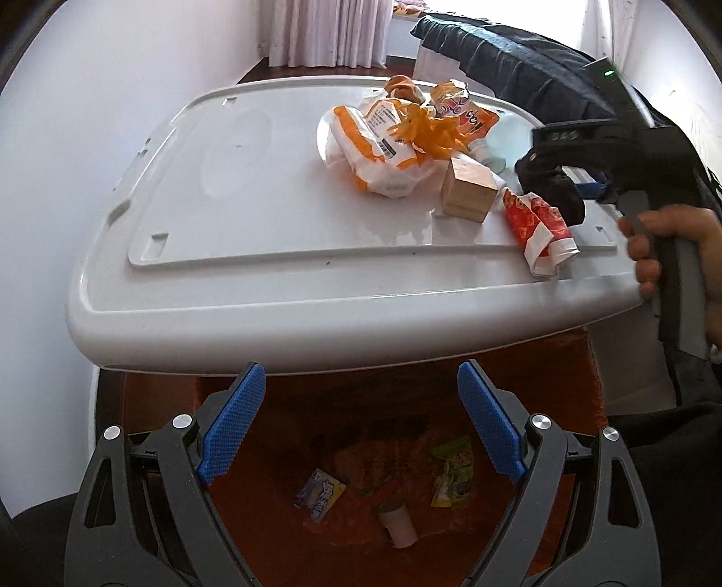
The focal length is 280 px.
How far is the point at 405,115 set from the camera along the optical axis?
0.20 metres

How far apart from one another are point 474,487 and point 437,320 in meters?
0.40

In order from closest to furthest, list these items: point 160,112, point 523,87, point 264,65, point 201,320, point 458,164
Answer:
point 201,320
point 458,164
point 523,87
point 160,112
point 264,65

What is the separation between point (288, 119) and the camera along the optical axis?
274mm

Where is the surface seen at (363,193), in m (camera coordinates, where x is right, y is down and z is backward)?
(-0.001, -0.081, -0.211)

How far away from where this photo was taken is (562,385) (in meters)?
0.23

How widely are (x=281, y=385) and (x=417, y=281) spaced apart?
6.32 inches

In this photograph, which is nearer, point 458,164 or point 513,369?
point 458,164

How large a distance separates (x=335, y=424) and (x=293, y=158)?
1.183 feet

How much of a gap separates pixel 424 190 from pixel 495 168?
4.17 inches

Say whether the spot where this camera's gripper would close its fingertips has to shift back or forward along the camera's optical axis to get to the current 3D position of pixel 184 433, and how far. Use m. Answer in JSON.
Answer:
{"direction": "back", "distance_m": 0.070}

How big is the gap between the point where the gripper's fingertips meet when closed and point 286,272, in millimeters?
77

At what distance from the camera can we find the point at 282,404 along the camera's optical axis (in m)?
0.28

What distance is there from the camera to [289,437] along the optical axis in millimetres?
315

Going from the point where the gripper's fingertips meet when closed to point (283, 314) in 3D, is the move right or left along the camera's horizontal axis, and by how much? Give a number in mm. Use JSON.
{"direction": "left", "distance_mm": 44}

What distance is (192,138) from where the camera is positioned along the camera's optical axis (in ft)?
0.81

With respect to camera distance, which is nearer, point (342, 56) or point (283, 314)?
point (283, 314)

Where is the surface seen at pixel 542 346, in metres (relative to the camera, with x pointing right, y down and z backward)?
(0.164, 0.048, -0.215)

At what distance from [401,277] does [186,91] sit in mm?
991

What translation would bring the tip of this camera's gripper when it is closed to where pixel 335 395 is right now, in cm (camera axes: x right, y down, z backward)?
(-3.0, 7.4, -15.4)

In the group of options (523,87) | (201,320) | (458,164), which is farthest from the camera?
(523,87)

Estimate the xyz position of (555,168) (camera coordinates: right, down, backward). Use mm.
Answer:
(182, -120, -197)

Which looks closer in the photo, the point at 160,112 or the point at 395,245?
the point at 395,245

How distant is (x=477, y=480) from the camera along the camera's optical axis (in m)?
0.37

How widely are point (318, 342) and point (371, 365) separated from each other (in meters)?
0.03

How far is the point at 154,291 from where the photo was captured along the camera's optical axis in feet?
0.49

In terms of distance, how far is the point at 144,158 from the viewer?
0.722 feet
